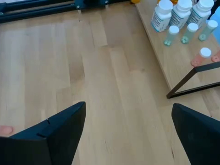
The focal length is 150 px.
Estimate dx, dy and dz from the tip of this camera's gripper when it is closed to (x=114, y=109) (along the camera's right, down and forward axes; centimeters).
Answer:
(0.0, 5.8, 31.7)

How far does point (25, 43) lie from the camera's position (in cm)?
53.3

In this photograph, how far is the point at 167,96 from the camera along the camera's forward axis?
1.373 feet

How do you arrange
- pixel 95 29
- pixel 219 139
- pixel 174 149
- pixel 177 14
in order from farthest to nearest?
pixel 95 29, pixel 177 14, pixel 174 149, pixel 219 139

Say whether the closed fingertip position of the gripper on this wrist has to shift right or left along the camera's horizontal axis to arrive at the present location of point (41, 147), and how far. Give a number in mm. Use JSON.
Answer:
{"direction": "left", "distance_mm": 40}

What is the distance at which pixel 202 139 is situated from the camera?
2.85 inches

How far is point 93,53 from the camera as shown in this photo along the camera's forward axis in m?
0.504

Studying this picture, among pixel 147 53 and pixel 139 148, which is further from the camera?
pixel 147 53

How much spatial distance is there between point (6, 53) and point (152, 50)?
50.0 centimetres

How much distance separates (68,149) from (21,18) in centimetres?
64.9

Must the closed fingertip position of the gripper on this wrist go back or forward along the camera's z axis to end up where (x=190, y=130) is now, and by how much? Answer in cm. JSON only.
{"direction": "back", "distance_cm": 2.7}

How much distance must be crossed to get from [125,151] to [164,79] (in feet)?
0.780

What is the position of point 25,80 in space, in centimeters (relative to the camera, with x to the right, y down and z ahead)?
(-26.6, -0.5, 47.6)

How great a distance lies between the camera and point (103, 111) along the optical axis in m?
0.426

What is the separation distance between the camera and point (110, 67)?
47.9cm

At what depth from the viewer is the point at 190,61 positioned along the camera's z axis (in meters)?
0.422

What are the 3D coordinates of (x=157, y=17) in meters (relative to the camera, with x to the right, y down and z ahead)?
(0.138, -0.190, 0.426)

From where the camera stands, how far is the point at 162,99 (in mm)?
430

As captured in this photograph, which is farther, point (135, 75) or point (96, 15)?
point (96, 15)

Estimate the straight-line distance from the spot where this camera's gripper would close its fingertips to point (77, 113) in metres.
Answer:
0.039

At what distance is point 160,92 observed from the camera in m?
0.437

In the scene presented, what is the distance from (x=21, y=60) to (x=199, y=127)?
1.833ft

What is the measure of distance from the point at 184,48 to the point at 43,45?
46.6cm

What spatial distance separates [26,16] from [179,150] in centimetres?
68.4

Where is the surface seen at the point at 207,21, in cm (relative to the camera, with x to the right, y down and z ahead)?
(29.4, -18.4, 43.4)

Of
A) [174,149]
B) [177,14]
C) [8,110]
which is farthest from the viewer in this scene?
[8,110]
